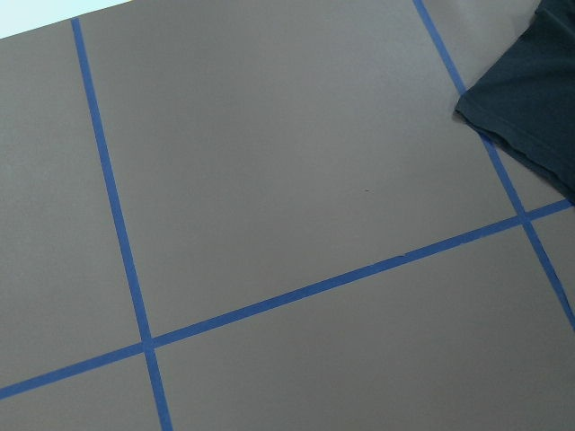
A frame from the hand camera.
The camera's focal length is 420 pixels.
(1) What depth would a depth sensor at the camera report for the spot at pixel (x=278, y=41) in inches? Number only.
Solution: 19.3
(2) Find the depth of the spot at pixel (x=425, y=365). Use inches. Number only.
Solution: 15.7
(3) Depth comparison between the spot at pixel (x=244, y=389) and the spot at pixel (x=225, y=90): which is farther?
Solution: spot at pixel (x=225, y=90)
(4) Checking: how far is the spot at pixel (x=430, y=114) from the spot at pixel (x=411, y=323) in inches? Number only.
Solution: 9.0
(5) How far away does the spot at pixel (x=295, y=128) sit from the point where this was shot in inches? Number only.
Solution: 18.2
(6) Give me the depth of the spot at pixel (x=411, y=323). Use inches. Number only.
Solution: 16.1
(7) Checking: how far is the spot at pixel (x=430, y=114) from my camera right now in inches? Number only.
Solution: 18.3
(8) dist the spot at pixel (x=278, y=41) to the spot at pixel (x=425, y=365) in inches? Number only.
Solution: 15.2
